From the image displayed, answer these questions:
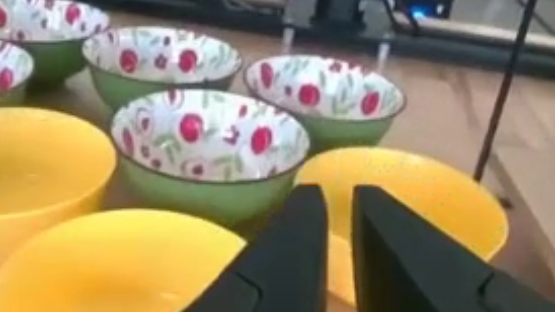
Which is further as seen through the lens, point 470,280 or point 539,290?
point 539,290

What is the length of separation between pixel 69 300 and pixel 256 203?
12.0 centimetres

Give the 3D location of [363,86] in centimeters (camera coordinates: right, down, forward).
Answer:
(7.0, -5.8, 53.0)

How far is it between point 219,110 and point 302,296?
0.384 meters

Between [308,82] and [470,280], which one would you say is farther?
[308,82]

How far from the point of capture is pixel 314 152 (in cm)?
47.1

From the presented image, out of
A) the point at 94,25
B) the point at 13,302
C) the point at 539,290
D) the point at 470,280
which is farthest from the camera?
the point at 94,25

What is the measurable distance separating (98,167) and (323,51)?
14.68 inches

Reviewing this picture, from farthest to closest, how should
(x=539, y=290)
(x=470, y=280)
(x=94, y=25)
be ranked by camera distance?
(x=94, y=25)
(x=539, y=290)
(x=470, y=280)

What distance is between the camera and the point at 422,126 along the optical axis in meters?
0.584

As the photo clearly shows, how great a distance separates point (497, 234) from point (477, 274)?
12.29 inches

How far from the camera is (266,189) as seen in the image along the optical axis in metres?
0.378

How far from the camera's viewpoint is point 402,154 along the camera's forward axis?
0.422m

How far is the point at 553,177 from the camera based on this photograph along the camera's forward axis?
1.426ft

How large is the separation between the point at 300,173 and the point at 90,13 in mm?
290

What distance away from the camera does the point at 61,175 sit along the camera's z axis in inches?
15.91

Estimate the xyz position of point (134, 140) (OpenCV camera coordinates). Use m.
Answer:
(-0.091, -0.010, 0.413)

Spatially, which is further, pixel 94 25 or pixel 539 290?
pixel 94 25

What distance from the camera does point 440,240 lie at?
0.270ft

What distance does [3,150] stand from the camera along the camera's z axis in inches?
15.98

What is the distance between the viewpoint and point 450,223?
1.322 feet

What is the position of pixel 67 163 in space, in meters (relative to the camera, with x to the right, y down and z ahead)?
(-0.131, 0.004, 0.404)

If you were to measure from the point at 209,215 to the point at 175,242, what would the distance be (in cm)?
4.9
